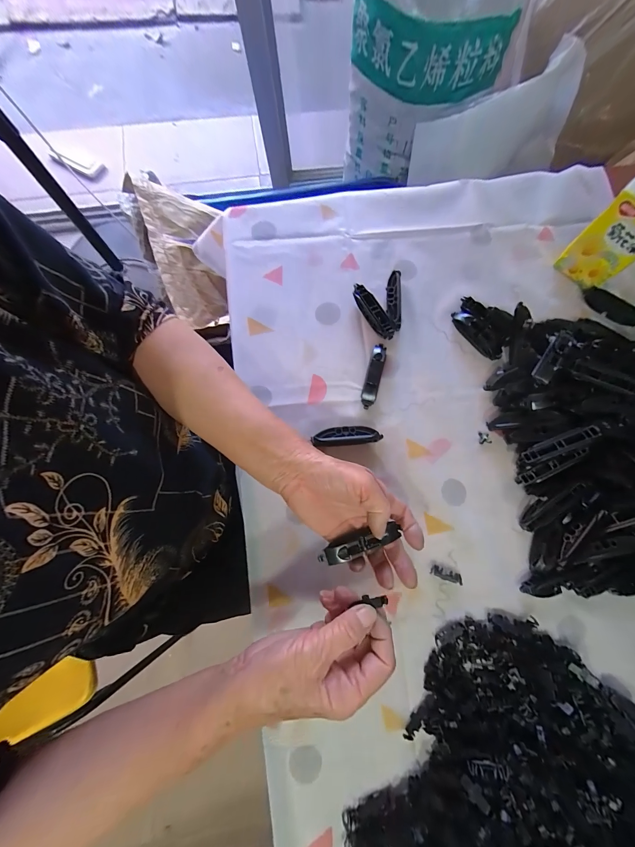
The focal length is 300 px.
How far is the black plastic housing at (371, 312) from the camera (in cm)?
38.1
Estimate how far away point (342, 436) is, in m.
0.339
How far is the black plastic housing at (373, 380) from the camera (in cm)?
36.3
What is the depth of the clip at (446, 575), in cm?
33.0
